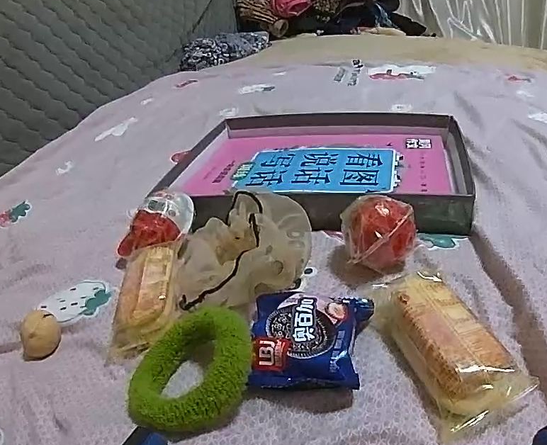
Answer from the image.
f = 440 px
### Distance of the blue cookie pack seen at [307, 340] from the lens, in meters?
around 0.22 m

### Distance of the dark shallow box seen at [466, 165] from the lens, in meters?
around 0.40 m

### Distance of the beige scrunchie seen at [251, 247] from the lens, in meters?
around 0.28 m

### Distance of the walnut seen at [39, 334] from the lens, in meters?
around 0.28 m

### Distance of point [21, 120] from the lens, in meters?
around 0.80 m

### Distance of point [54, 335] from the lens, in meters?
around 0.28 m

